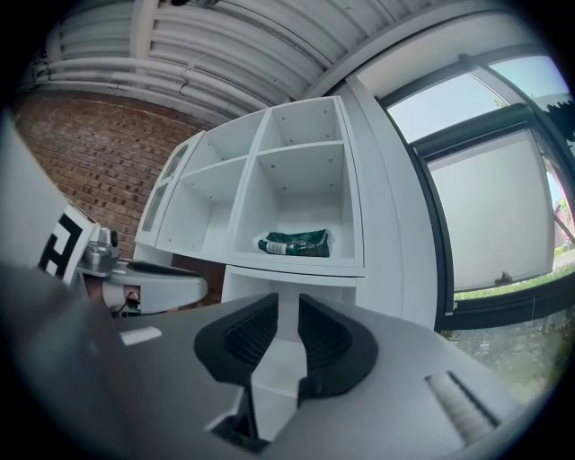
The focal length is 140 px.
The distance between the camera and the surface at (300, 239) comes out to 31cm.
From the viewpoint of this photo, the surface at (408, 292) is 28cm away.
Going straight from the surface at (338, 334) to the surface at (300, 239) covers 25cm.
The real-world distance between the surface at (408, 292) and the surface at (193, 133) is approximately 177cm.
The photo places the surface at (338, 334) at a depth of 6cm.
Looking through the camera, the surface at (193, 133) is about 97cm away.
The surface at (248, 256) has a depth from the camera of 27cm.
